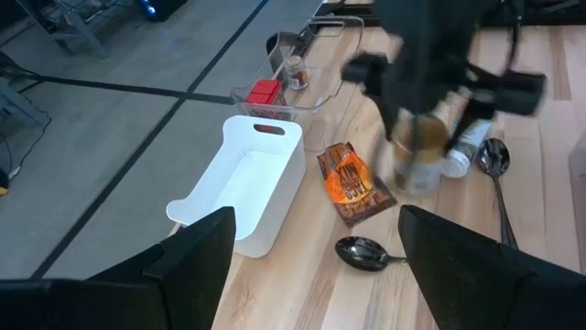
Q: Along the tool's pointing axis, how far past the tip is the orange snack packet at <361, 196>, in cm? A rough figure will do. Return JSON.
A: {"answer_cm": 30}
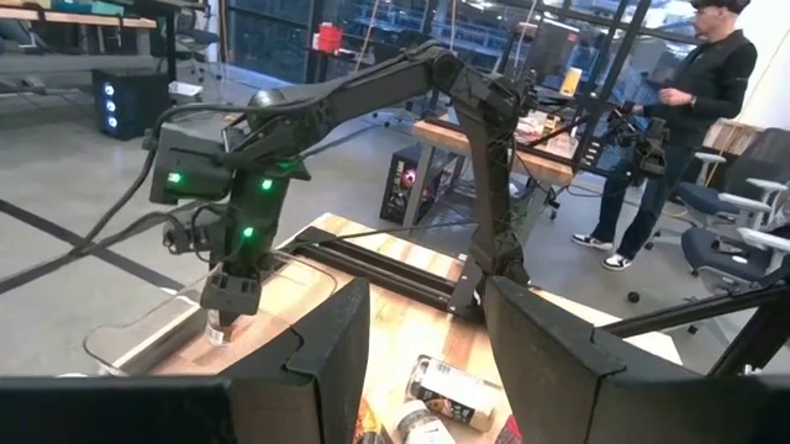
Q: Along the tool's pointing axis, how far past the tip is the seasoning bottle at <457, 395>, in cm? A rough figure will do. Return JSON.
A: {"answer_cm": 29}
